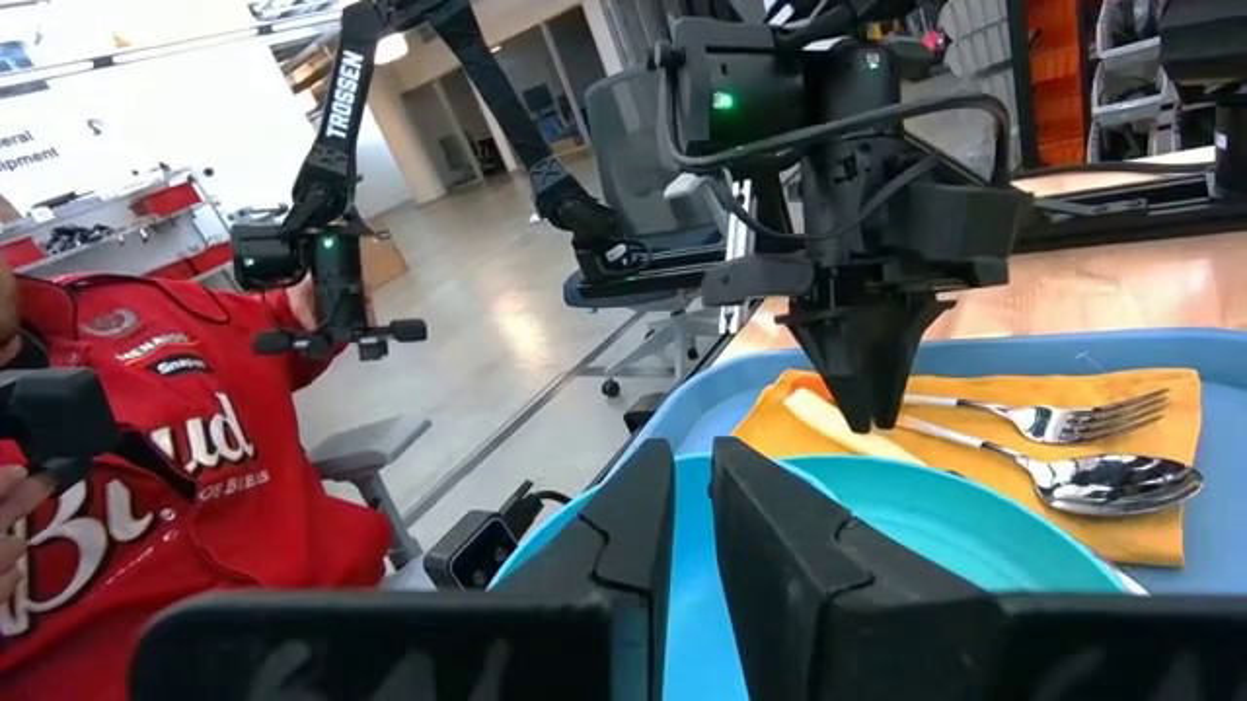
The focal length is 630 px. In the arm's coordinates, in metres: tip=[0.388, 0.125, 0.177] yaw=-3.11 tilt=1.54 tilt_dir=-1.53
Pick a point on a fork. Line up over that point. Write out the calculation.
Fork: at (1049, 425)
Spot straight below the gripper: below the picture
Error right in the picture ≈ 0.161 m
Error up in the picture ≈ 0.190 m
Picture right, in the arm's axes = (cos(yaw), sin(yaw)) = (cos(-3.11), sin(-3.11)) = (-1.000, -0.032)
Picture up, in the arm's axes = (-sin(yaw), cos(yaw)) = (0.032, -1.000)
Move = error right × picture right + error up × picture up = 0.161 × (-1.000, -0.032) + 0.190 × (0.032, -1.000) = (-0.155, -0.195) m
Target = tip + move = (0.388, 0.125) + (-0.155, -0.195) = (0.233, -0.070) m
Distance to move = √((-0.155)² + (-0.195)²) = 0.249 m
Lined up before moving (within 0.02 m)? 0.249 ≥ 0.02, so no
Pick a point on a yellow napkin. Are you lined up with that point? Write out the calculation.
Yellow napkin: at (1140, 538)
Spot straight below the gripper: below the picture
Error right in the picture ≈ 0.154 m
Error up in the picture ≈ 0.117 m
Picture right, in the arm's axes = (cos(yaw), sin(yaw)) = (cos(-3.11), sin(-3.11)) = (-1.000, -0.032)
Picture up, in the arm's axes = (-sin(yaw), cos(yaw)) = (0.032, -1.000)
Move = error right × picture right + error up × picture up = 0.154 × (-1.000, -0.032) + 0.117 × (0.032, -1.000) = (-0.150, -0.122) m
Target = tip + move = (0.388, 0.125) + (-0.150, -0.122) = (0.238, 0.003) m
Distance to move = √((-0.150)² + (-0.122)²) = 0.193 m
Lined up (within 0.02 m)? 0.193 ≥ 0.02, so no
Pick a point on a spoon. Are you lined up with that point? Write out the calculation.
Spoon: at (1097, 485)
Spot straight below the gripper: below the picture
Error right in the picture ≈ 0.154 m
Error up in the picture ≈ 0.142 m
Picture right, in the arm's axes = (cos(yaw), sin(yaw)) = (cos(-3.11), sin(-3.11)) = (-1.000, -0.032)
Picture up, in the arm's axes = (-sin(yaw), cos(yaw)) = (0.032, -1.000)
Move = error right × picture right + error up × picture up = 0.154 × (-1.000, -0.032) + 0.142 × (0.032, -1.000) = (-0.149, -0.147) m
Target = tip + move = (0.388, 0.125) + (-0.149, -0.147) = (0.239, -0.022) m
Distance to move = √((-0.149)² + (-0.147)²) = 0.209 m
Lined up (within 0.02 m)? 0.209 ≥ 0.02, so no
